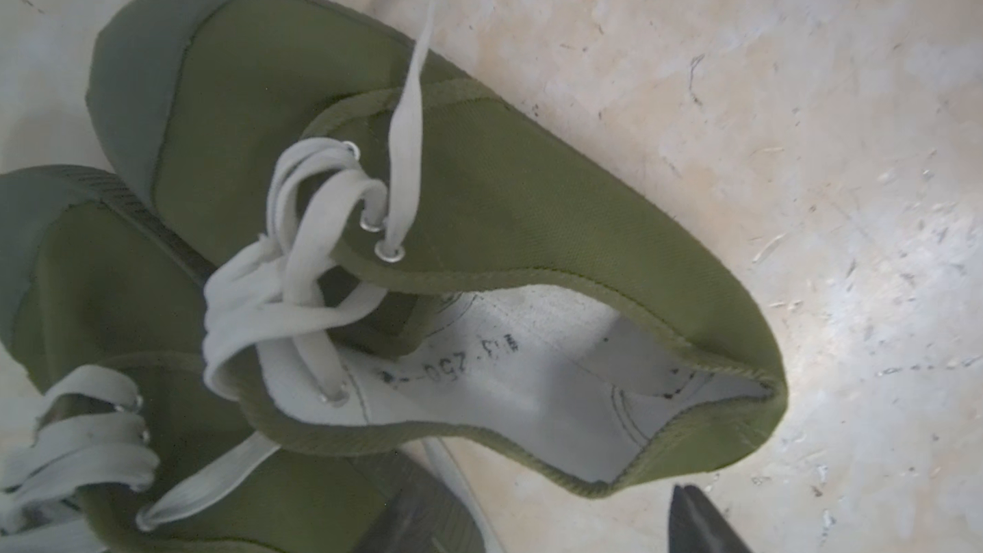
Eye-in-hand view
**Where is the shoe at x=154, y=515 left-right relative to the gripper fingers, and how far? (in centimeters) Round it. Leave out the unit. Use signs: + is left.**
12

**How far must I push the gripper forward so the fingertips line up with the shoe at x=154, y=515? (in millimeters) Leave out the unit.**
29

